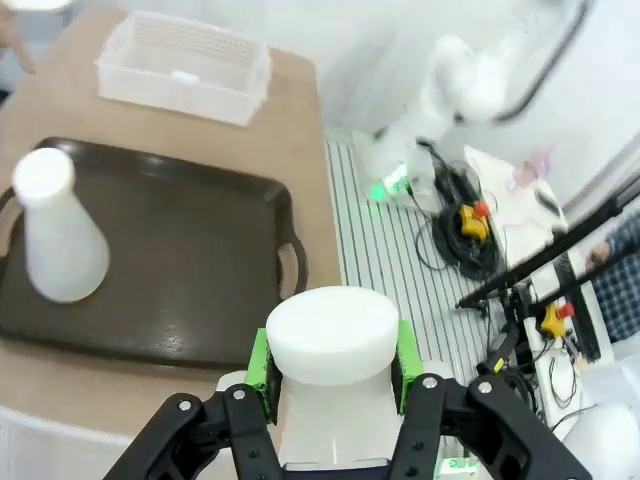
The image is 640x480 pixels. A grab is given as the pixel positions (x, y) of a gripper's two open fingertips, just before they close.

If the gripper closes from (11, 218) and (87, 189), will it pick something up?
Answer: Yes

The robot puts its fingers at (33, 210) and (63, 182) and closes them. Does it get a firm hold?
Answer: No

